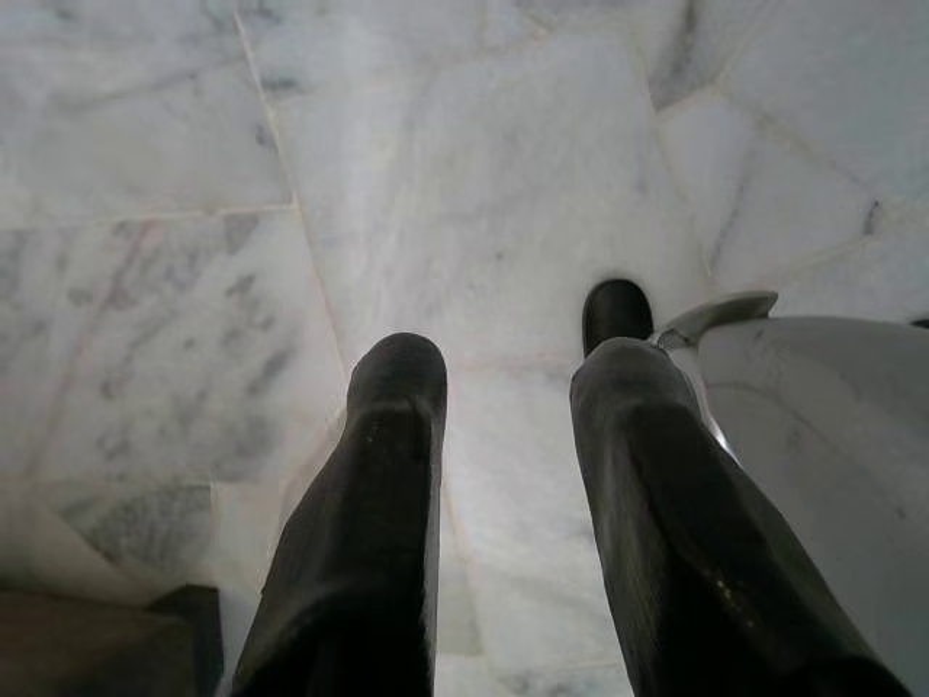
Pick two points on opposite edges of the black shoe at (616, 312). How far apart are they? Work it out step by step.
True span ≈ 6.6 cm
Opposite edges: (584, 322), (648, 303)
Span in the image = √((648 - 584)² + (322 - 303)²) = 67 px
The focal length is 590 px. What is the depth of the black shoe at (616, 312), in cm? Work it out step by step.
Distance from the camera = focal length · true span / span in the image = 590 · 6.6 / 67 = 58.1 cm
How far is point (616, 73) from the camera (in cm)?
55.9
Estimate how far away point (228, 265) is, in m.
0.64
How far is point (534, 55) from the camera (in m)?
0.56
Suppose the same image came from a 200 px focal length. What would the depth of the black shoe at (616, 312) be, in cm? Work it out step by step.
Distance from the camera = focal length · true span / span in the image = 200 · 6.6 / 67 = 19.7 cm
